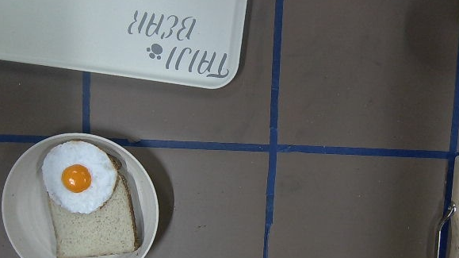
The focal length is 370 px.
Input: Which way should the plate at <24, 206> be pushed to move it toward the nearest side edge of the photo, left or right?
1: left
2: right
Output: 1
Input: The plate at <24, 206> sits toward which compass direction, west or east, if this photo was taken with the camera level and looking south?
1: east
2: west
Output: 1
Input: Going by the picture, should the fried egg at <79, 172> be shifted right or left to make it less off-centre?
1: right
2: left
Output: 1
